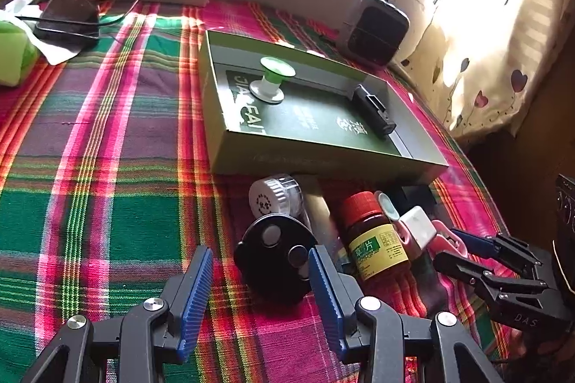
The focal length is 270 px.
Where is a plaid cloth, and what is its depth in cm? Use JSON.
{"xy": [86, 192], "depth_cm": 12.6}
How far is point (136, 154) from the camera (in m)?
0.153
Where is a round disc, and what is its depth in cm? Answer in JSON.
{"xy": [274, 258], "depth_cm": 12.4}
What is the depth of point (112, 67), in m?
0.197
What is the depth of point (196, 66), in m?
0.236
